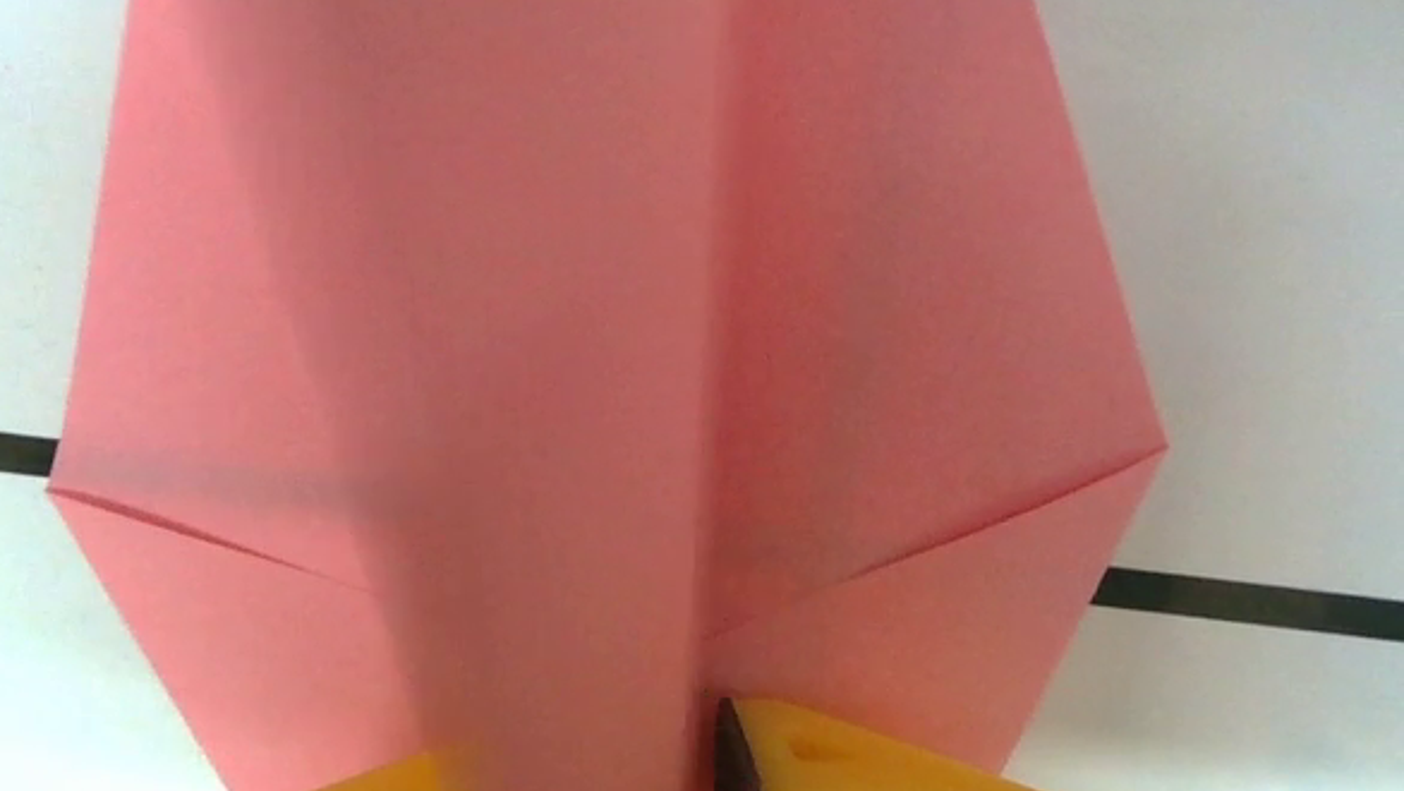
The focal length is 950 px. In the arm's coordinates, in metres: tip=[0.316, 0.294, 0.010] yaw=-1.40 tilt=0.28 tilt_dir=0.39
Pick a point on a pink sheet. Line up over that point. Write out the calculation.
Pink sheet: pixel (607, 319)
Going straight down, the gripper lands at: (657, 750)
Error right in the picture: about -0.003 m
Error up in the picture: about 0.043 m
Picture right, in the arm's axes = (cos(yaw), sin(yaw)) = (cos(-1.40), sin(-1.40)) = (0.170, -0.985)
Picture up, in the arm's axes = (-sin(yaw), cos(yaw)) = (0.985, 0.170)
Move = error right * picture right + error up * picture up = -0.003 * (0.170, -0.985) + 0.043 * (0.985, 0.170) = (0.042, 0.010) m
Target = tip + move = (0.316, 0.294) + (0.042, 0.010) = (0.358, 0.304) m
Distance to move = sqrt(0.042^2 + 0.010^2) = 0.043 m
Lined up before moving (within 0.02 m)? 0.043 >= 0.02, so no
